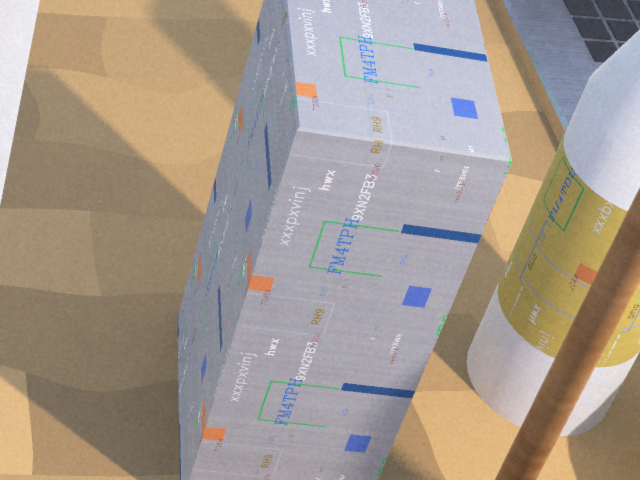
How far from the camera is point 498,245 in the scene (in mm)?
730

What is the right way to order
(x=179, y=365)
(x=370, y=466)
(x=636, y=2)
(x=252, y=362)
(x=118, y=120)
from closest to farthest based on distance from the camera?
(x=252, y=362) < (x=370, y=466) < (x=179, y=365) < (x=118, y=120) < (x=636, y=2)

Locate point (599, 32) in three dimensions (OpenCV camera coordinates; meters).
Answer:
(0.141, -0.104, 0.851)

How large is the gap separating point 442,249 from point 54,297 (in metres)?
0.195

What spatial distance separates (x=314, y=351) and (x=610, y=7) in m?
0.401

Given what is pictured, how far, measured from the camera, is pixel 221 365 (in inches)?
21.26

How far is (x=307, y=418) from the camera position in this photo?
0.555 metres

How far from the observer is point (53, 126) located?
0.716 metres

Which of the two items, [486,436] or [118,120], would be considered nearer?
[486,436]

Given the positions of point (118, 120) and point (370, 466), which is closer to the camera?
point (370, 466)

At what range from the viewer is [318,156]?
47.7cm

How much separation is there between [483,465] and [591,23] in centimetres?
30.3

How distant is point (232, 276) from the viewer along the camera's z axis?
1.776 ft

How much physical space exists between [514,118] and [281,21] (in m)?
0.305

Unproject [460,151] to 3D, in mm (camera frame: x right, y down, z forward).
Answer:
(40, -25, 481)

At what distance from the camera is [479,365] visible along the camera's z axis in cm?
65.8

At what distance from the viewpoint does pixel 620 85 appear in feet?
1.861

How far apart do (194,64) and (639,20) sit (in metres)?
0.245

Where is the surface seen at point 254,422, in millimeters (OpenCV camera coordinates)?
(-21, 60, 554)

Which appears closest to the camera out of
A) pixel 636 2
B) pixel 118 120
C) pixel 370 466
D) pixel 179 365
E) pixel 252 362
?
pixel 252 362

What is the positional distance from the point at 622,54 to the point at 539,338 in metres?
0.115

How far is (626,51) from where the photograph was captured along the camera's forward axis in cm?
57.1
